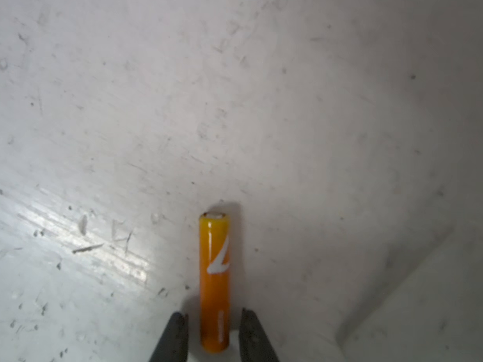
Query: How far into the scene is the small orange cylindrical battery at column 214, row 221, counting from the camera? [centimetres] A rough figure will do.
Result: 9 cm
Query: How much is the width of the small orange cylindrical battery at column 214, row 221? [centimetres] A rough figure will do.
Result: 1 cm
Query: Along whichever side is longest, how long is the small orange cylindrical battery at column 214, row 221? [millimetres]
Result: 47 mm
